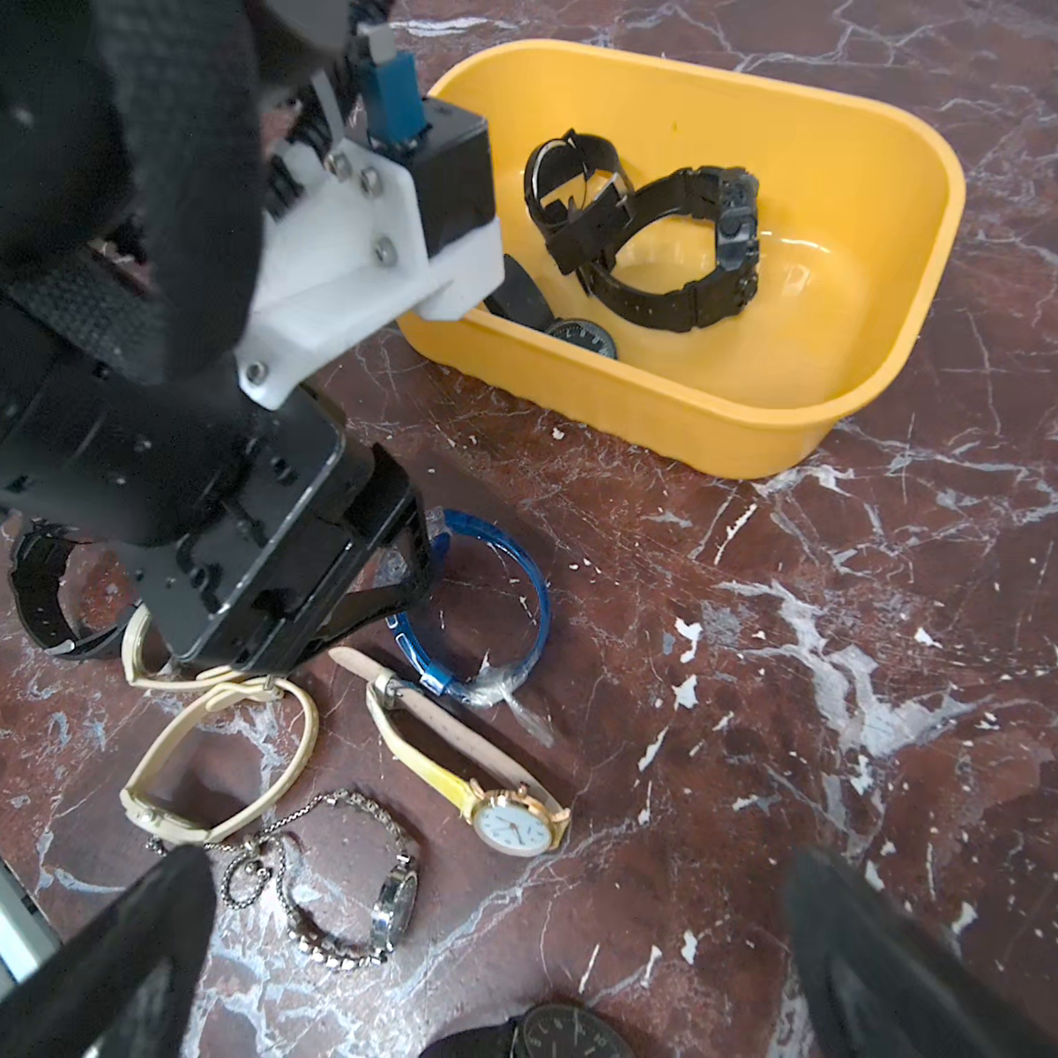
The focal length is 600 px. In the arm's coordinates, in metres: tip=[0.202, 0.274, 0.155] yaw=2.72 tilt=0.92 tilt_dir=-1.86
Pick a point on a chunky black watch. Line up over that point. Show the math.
Chunky black watch: at (40, 553)
Spot straight below the gripper: (560, 855)
Error right in the picture ~ -0.239 m
Error up in the picture ~ 0.117 m
Picture right, in the arm's axes = (cos(yaw), sin(yaw)) = (cos(2.72), sin(2.72)) = (-0.912, 0.409)
Picture up, in the arm's axes = (-sin(yaw), cos(yaw)) = (-0.409, -0.912)
Move = error right * picture right + error up * picture up = -0.239 * (-0.912, 0.409) + 0.117 * (-0.409, -0.912) = (0.170, -0.204) m
Goal = tip + move = (0.202, 0.274) + (0.170, -0.204) = (0.372, 0.070) m
Length of the move = sqrt(0.170**2 + (-0.204)**2) = 0.266 m
Lined up to begin with (within 0.02 m)? 0.266 >= 0.02, so no
